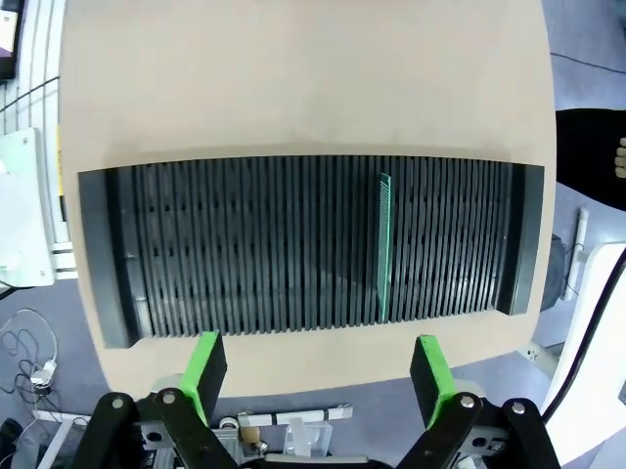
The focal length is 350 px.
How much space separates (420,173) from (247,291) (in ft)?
0.684

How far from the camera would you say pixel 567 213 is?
141.2 centimetres

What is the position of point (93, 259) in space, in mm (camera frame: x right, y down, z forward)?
(-207, 15, 285)

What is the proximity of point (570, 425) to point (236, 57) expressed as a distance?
92.0 cm

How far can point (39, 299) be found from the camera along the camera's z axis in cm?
117.6

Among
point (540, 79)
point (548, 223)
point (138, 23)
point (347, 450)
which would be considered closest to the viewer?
point (138, 23)

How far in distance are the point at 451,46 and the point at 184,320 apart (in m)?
0.416

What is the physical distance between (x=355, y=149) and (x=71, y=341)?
151.4 centimetres

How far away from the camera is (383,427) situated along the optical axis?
155.5cm

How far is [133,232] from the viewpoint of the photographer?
1.000ft

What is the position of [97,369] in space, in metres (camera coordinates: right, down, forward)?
(-0.964, 0.564, 1.283)

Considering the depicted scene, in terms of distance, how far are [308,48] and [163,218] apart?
21.8 cm

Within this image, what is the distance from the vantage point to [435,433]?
3.08 inches

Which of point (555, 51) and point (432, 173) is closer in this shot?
point (432, 173)

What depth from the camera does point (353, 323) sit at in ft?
1.194

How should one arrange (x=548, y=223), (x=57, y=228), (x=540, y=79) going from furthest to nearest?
(x=57, y=228) > (x=548, y=223) > (x=540, y=79)

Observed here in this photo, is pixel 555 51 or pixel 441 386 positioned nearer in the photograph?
pixel 441 386

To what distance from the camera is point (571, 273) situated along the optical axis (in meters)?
1.470

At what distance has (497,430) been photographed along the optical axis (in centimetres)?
8.2

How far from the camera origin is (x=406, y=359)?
41.0 cm

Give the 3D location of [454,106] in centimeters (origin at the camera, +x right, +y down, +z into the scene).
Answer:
(15.6, -15.3, 34.5)

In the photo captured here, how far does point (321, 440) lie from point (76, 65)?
5.508 ft

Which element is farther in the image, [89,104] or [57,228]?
[57,228]
